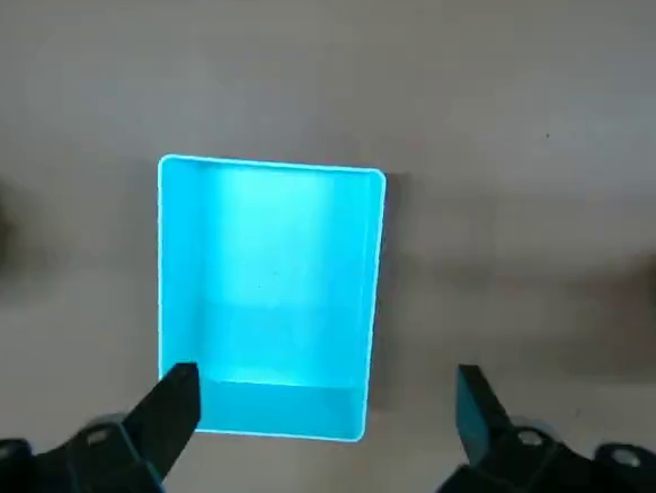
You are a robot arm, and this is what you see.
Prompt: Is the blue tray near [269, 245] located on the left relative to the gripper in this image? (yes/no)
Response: yes

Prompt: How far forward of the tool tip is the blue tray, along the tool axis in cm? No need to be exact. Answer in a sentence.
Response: Projected onto the approach axis, the distance from the fingertips to the blue tray comes to 42 centimetres.

